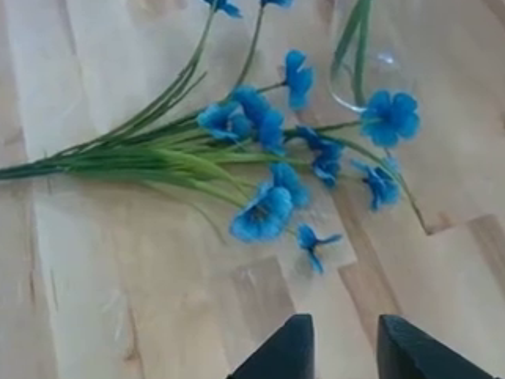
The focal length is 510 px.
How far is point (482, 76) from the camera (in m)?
0.347
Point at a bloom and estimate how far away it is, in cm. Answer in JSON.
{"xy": [392, 121], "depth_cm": 32.5}
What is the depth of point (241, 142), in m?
0.315
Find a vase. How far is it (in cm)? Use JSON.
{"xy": [384, 24], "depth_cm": 36.8}
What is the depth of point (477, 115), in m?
0.334
